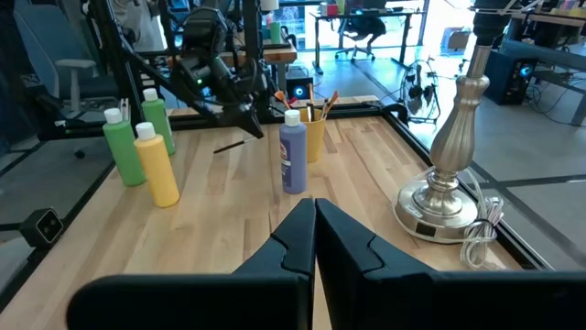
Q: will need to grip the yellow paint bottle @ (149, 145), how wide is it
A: About 4.4 centimetres
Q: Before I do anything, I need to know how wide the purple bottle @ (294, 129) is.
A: About 4.6 centimetres
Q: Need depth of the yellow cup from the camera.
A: About 64.1 centimetres
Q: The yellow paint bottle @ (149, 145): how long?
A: About 16.2 centimetres
